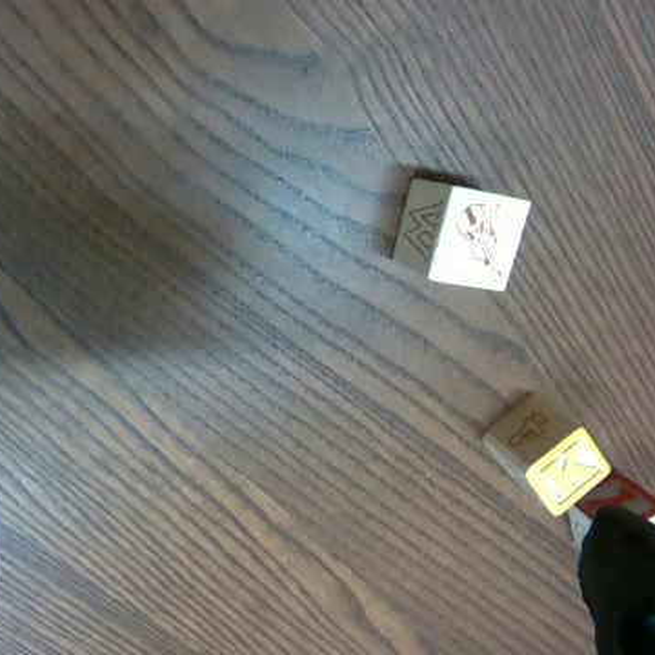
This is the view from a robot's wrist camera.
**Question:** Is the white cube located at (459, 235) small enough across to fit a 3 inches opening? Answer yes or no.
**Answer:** Yes

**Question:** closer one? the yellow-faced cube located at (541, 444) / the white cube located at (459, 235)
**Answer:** white cube

